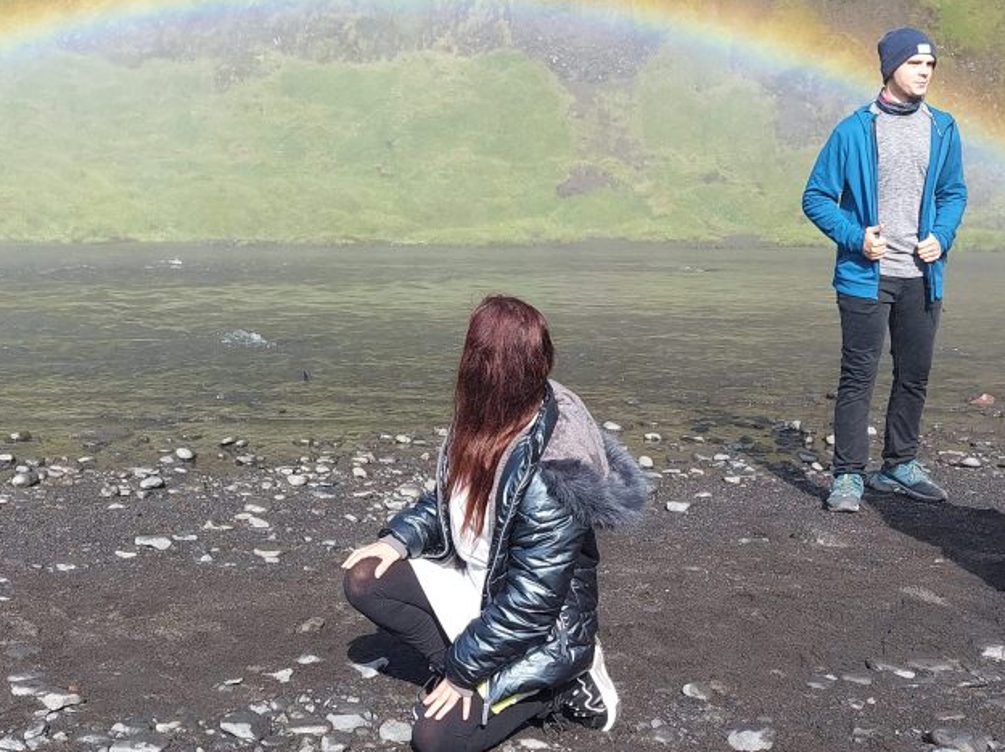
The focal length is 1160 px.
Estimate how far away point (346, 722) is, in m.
6.328
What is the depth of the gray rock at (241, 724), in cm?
623.0
